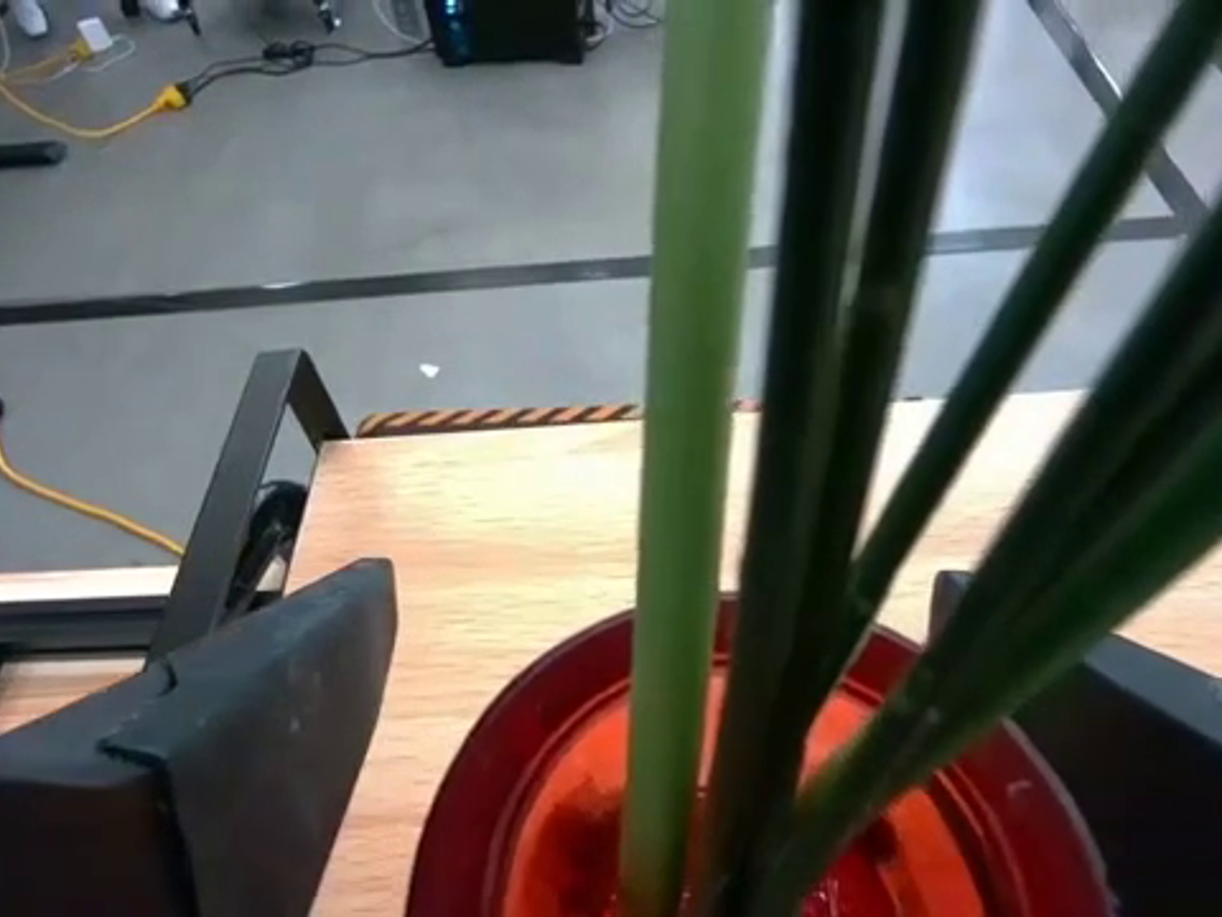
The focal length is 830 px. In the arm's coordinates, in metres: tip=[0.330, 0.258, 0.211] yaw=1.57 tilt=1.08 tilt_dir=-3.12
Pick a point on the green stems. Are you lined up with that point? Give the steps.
Green stems: at (698, 385)
Going straight down, the gripper lands at: (675, 767)
Error right in the picture: about -0.001 m
Error up in the picture: about -0.026 m (measured in the arm's xy plane; from this camera angle, the point appears above the landing spot)
Picture right, in the arm's axes = (cos(yaw), sin(yaw)) = (cos(1.57), sin(1.57)) = (0.001, 1.000)
Picture up, in the arm's axes = (-sin(yaw), cos(yaw)) = (-1.000, 0.001)
Move = error right * picture right + error up * picture up = -0.001 * (0.001, 1.000) + (-0.026) * (-1.000, 0.001) = (0.026, -0.001) m
Target = tip + move = (0.330, 0.258) + (0.026, -0.001) = (0.356, 0.257) m
Distance to move = sqrt(0.026^2 + (-0.001)^2) = 0.026 m
Lined up (within 0.02 m)? 0.026 >= 0.02, so no
